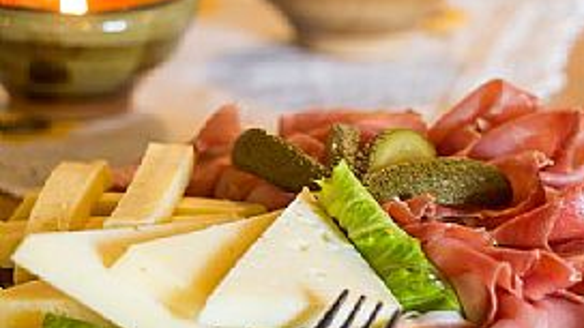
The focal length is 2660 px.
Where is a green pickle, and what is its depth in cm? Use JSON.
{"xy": [443, 183], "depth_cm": 104.3}
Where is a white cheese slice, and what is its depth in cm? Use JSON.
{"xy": [293, 277], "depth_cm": 96.8}
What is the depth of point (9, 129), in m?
1.323
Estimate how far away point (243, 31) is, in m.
1.531
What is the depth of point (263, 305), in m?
0.953
